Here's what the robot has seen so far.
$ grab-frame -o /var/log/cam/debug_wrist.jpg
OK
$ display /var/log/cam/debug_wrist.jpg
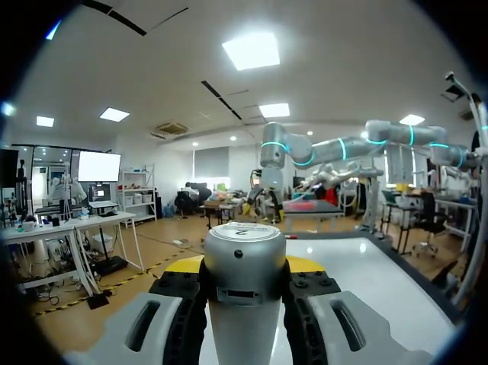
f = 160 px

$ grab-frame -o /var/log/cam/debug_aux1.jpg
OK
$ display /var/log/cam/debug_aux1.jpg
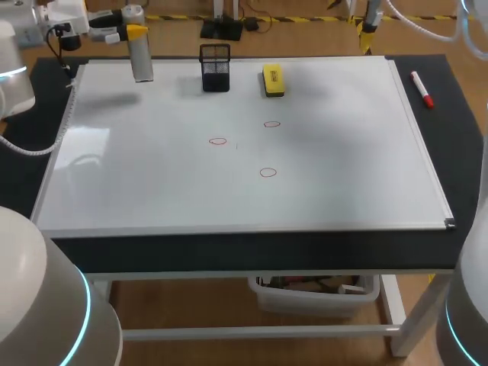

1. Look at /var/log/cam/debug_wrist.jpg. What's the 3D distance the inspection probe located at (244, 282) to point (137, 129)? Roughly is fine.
roughly 4.8 m
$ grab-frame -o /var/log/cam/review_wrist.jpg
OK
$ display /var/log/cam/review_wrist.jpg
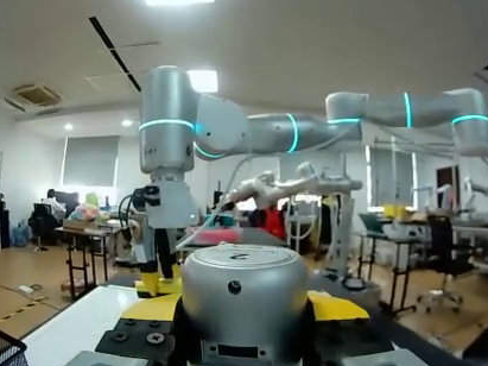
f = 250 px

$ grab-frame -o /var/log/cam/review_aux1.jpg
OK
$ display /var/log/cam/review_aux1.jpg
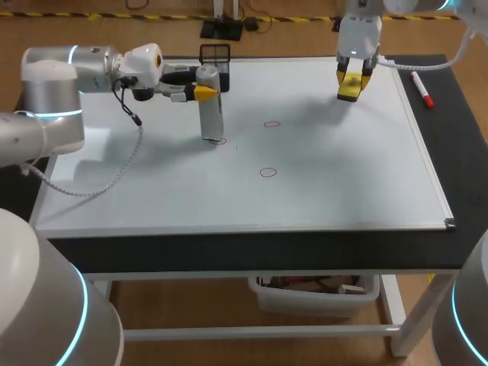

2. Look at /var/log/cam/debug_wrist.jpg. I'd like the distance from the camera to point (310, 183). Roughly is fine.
roughly 1.9 m
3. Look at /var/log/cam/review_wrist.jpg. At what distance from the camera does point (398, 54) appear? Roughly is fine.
roughly 2.2 m
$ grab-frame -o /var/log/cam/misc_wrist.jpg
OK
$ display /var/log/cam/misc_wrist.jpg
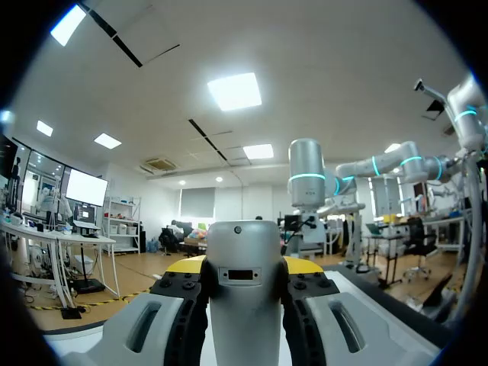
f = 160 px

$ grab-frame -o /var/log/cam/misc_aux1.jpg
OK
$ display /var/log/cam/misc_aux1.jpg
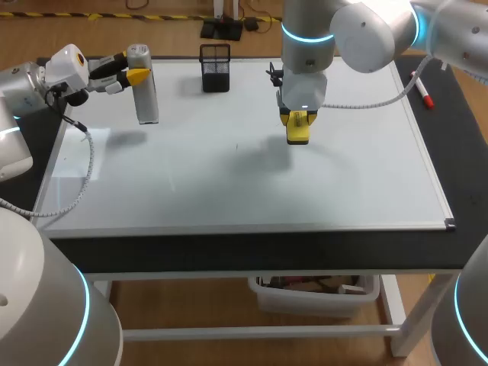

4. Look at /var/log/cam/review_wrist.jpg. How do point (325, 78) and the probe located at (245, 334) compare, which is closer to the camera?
the probe located at (245, 334)
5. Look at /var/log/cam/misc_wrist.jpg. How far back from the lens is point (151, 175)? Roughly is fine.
roughly 4.7 m
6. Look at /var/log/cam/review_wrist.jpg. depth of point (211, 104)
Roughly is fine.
roughly 0.5 m
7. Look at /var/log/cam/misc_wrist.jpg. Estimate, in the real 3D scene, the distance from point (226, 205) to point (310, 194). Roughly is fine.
roughly 4.9 m
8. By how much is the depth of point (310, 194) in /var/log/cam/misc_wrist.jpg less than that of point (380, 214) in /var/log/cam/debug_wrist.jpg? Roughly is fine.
2.4 m
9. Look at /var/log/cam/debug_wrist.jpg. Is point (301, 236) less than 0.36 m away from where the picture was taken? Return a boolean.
false
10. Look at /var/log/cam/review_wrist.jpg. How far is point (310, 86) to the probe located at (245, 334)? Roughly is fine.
roughly 3.6 m
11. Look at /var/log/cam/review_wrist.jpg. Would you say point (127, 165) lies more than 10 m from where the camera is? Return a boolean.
false
